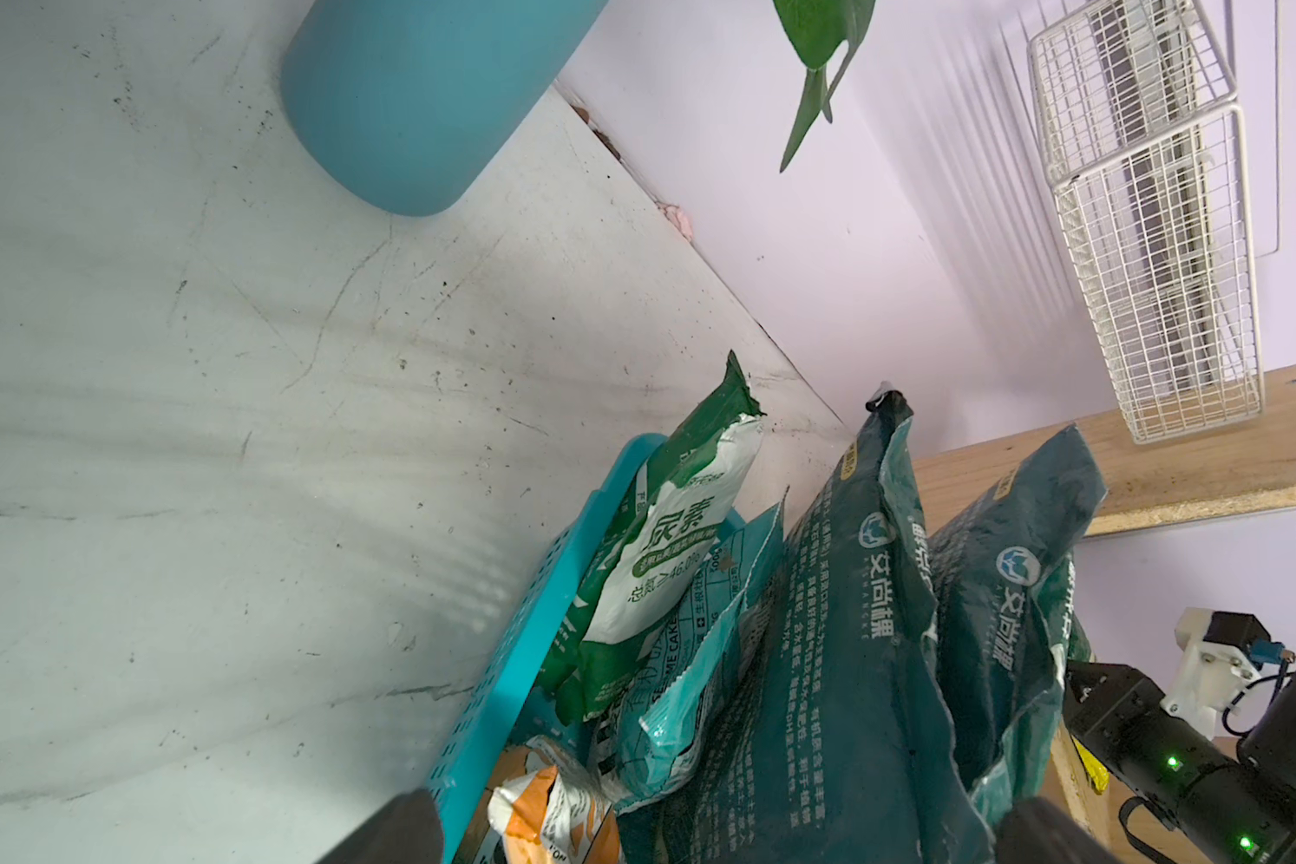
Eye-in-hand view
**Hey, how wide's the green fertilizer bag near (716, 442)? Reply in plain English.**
Something like 50 millimeters.

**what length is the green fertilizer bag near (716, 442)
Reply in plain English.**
214 millimeters.

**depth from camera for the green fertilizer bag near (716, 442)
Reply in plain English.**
It's about 245 millimeters away.

